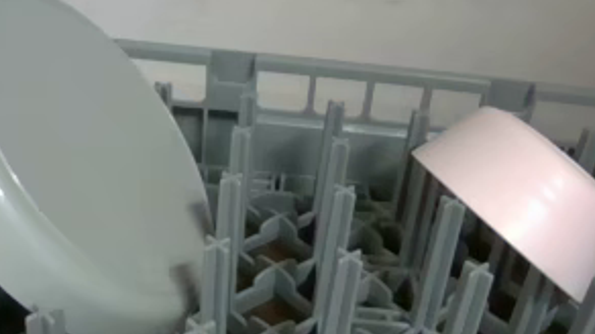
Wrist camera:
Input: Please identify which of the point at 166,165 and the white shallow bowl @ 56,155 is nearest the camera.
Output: The white shallow bowl @ 56,155
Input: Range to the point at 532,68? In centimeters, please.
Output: 62.9 centimeters
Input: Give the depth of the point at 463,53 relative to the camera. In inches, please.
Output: 24.4 inches
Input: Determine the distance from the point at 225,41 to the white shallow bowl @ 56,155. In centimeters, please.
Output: 36.4 centimeters
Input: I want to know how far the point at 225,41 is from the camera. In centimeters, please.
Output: 60.6 centimeters
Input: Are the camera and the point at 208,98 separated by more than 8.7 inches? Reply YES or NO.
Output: YES
